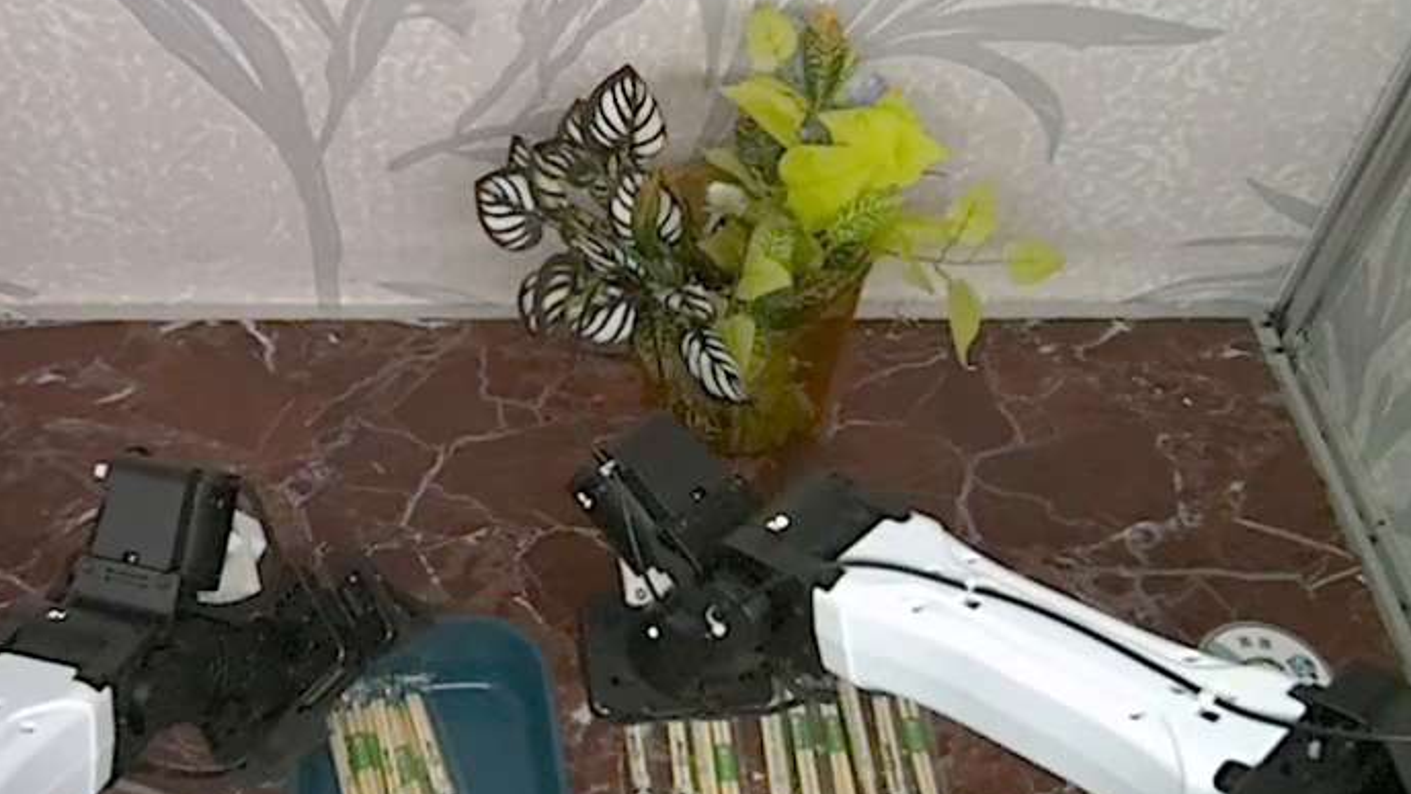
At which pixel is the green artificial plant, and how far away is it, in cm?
(804, 181), 97.9 cm
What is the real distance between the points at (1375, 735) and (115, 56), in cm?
90.1
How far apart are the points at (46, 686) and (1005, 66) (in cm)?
82.8
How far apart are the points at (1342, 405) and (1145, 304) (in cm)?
17.2
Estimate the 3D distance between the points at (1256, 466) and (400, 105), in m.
0.699
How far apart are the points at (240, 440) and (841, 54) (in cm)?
51.8
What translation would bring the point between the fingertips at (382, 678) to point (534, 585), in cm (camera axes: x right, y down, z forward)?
9.1, -3.6, 19.3
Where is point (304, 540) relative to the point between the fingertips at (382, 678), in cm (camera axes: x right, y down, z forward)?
-7.5, -6.6, 21.4
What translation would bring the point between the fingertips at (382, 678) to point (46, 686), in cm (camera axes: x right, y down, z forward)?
-11.1, -3.8, -27.2
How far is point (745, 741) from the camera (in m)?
0.985
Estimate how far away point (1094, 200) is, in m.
1.191
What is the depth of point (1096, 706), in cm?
53.4
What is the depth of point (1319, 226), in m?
1.196
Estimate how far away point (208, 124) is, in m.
1.130
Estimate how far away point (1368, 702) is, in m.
0.505
